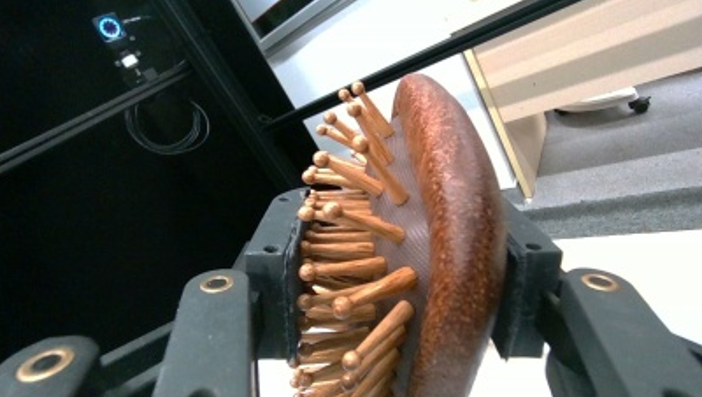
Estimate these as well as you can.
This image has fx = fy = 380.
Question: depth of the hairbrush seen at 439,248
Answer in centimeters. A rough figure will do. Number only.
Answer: 7

